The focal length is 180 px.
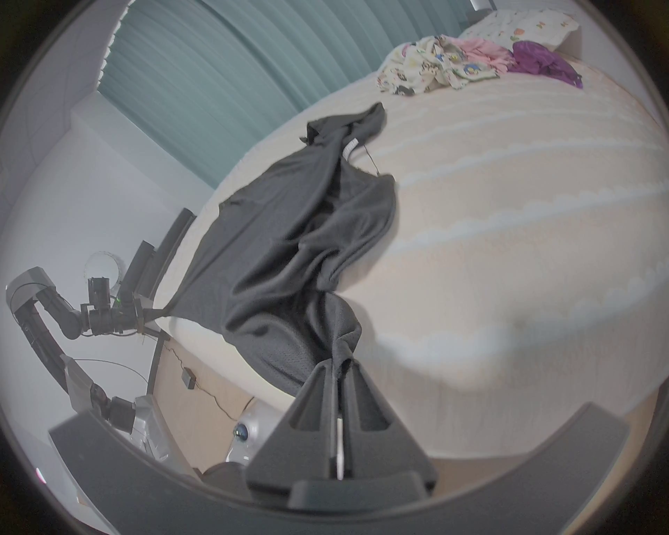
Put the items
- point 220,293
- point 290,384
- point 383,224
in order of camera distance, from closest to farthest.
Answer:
point 290,384 < point 383,224 < point 220,293

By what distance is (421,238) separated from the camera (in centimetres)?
12.2

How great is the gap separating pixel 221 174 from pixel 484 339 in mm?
2715

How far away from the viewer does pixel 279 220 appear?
0.742 feet

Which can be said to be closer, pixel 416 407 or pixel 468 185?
pixel 416 407

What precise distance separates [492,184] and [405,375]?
0.154 meters

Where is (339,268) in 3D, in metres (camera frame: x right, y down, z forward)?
(0.004, 0.000, 0.137)

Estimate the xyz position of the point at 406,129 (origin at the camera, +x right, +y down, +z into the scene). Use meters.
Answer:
(0.101, -0.193, 0.203)

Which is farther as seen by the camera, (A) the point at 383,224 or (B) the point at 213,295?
(B) the point at 213,295

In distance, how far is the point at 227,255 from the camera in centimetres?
28.6

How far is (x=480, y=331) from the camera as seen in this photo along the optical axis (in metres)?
0.076

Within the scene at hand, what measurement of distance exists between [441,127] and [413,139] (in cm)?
4.2

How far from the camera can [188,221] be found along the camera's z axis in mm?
1905

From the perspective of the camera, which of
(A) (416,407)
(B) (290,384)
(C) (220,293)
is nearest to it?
(A) (416,407)

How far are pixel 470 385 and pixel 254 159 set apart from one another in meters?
1.035

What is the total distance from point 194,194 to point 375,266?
109.39 inches

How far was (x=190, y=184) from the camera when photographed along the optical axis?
1870mm

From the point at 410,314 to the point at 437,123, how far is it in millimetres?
247

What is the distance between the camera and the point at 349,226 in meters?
0.143

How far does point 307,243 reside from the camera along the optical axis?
145mm

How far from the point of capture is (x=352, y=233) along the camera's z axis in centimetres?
14.4

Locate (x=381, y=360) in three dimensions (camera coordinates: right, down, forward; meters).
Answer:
(0.028, 0.055, 0.098)

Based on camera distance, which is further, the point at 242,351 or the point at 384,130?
the point at 384,130
